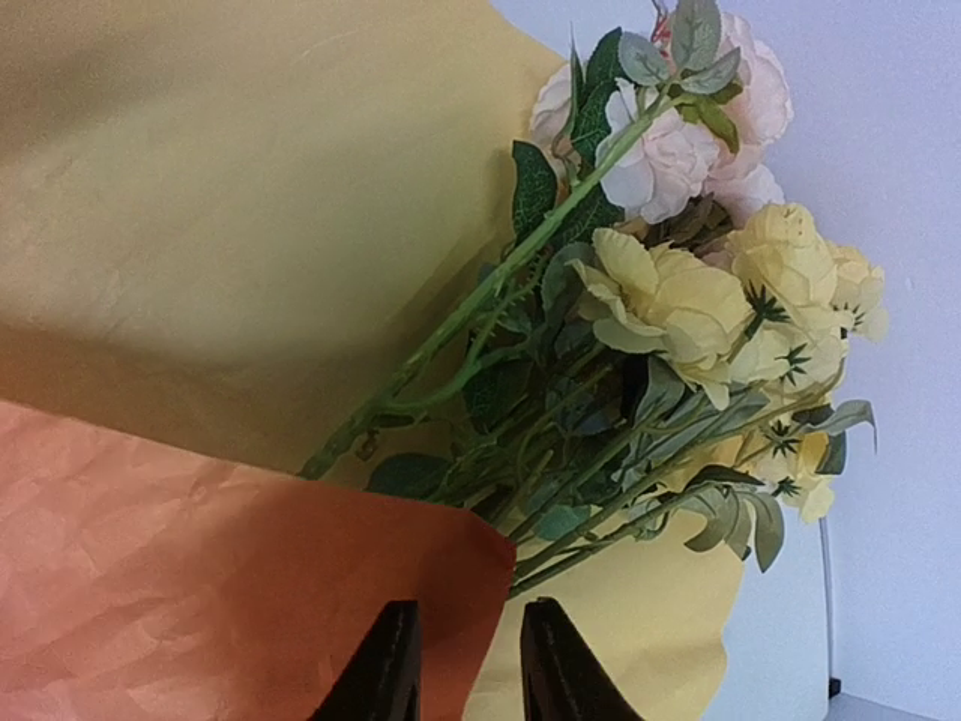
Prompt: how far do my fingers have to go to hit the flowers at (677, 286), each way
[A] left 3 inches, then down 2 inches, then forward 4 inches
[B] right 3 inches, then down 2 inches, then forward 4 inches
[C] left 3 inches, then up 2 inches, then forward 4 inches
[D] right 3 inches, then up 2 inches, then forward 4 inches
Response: [D] right 3 inches, then up 2 inches, then forward 4 inches

